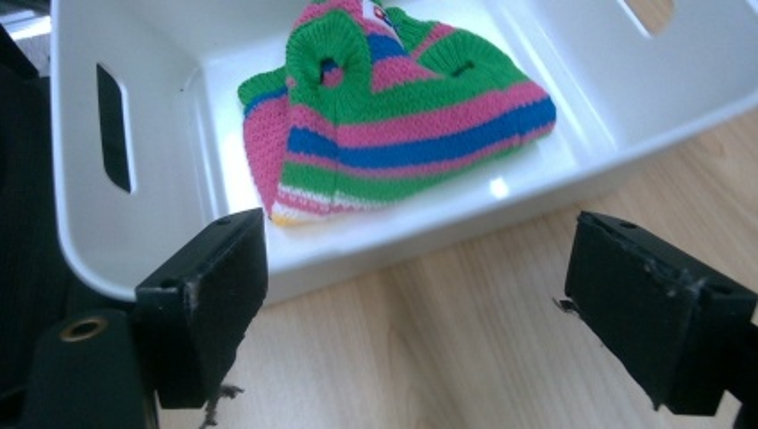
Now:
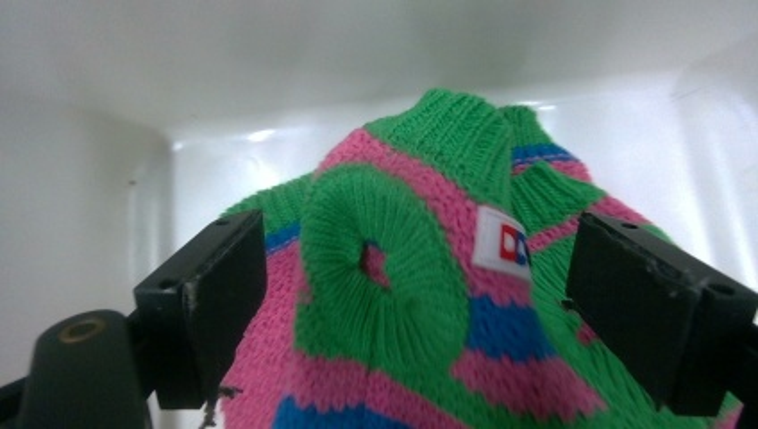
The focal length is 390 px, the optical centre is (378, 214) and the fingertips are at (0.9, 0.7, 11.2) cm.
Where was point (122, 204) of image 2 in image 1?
[178, 102]
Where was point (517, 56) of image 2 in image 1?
out of view
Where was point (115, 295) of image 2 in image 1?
[180, 153]
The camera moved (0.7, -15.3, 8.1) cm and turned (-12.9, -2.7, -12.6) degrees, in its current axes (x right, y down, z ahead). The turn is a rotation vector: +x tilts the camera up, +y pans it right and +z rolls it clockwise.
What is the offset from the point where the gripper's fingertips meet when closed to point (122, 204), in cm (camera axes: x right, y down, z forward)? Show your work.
Match in image 1: (178, 102)
Lens distortion: small
Without the rotation = (178, 102) rotated by (12.9, 2.7, 12.6) degrees = (222, -42)
Parallax in y = -42 - 204 = -246 px
Pixels from centre = -42 - 214 = -256 px
Depth = (focal length × move down - pixels from centre × move ahead) / parallax = (390 × (-15.3) - (-256) × 8.1) / (-246) = (-5967 - (-2073.6)) / (-246) = -3893.4 / (-246) = 15.8 cm
Right of the camera = (x - centre x) × depth / focal length = (122 - 378) × 15.8 / 390 = -10.4 cm
Down from the camera = (y - centre y) × depth / focal length = (204 - 214) × 15.8 / 390 = -0.4 cm
From the fingertips = (right, down, depth) - fingertips = (-10.4, -0.4, 15.8) - (0.9, 0.7, 11.2) = (-11.3, -1.1, 4.6) cm
Between the fingers? no
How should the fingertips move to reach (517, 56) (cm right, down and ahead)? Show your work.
Match in image 1: out of view, so can't triangulate
Depth by eye ≈ 13.8 cm
Right of the camera = (x - centre x) × depth / focal length = (517 - 378) × 13.8 / 390 = 4.9 cm
Down from the camera = (y - centre y) × depth / focal length = (56 - 214) × 13.8 / 390 = -5.6 cm
From the fingertips = (right, down, depth) - fingertips = (4.9, -5.6, 13.8) - (0.9, 0.7, 11.2) = (4.0, -6.3, 2.6) cm
Between the fingers? no
